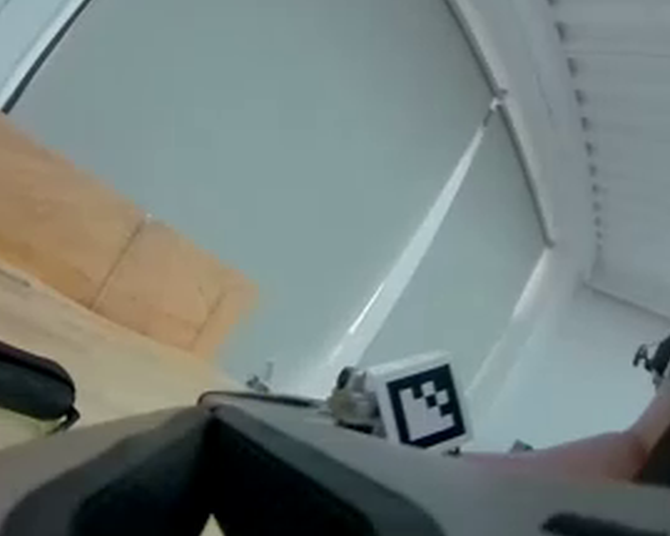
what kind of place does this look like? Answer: it looks like an indoor room with pale walls and a white ceiling.
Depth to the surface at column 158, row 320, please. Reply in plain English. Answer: I'd estimate 86.7 cm.
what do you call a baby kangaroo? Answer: a joey
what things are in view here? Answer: there's a cube with a black and white marker, a dark rounded object on the left, some orangey-brown wood panels, pale walls and part of a gripper.
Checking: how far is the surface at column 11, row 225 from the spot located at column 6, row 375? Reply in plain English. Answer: My estimate is 45.1 cm.
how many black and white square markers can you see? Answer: just one
